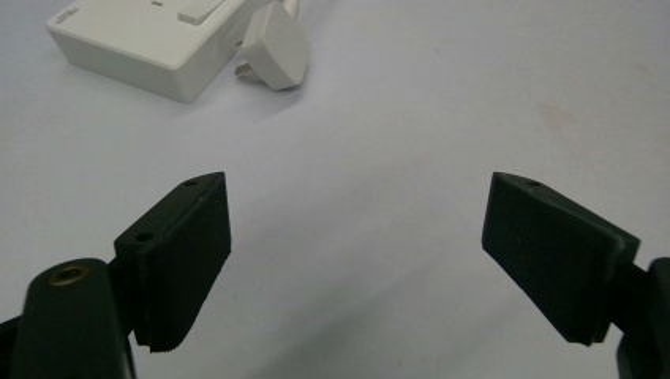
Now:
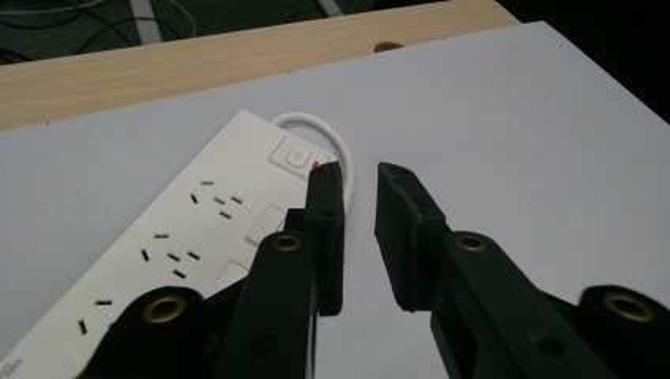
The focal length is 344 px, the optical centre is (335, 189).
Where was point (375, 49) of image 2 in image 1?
out of view
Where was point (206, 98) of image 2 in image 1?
out of view
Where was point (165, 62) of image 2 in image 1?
out of view
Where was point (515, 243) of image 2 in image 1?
out of view
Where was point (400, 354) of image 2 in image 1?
[407, 30]
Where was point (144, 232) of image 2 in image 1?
out of view
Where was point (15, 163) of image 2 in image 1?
out of view
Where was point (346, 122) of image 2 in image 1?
out of view
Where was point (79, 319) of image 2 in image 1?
out of view
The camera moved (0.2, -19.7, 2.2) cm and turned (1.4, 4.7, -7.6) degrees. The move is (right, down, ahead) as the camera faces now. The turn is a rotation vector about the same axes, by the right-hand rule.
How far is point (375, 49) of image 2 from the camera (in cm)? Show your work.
Match in image 1: out of view, so can't triangulate
Estimated depth ≈ 40.4 cm
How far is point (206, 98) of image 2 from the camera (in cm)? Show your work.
Match in image 1: out of view, so can't triangulate
Estimated depth ≈ 29.6 cm
